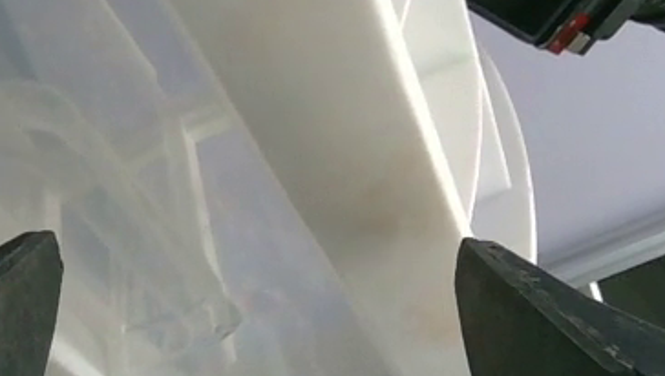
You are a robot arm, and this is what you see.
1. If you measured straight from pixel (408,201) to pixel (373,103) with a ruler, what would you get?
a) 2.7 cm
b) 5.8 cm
a) 2.7 cm
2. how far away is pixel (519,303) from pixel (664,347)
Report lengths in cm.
2.4 cm
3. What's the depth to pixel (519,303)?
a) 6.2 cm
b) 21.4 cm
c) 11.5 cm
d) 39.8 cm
c) 11.5 cm
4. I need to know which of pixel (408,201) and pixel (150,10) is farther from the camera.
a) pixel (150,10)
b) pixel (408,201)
b) pixel (408,201)
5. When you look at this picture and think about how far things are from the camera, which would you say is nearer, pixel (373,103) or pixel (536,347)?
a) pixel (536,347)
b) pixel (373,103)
a) pixel (536,347)
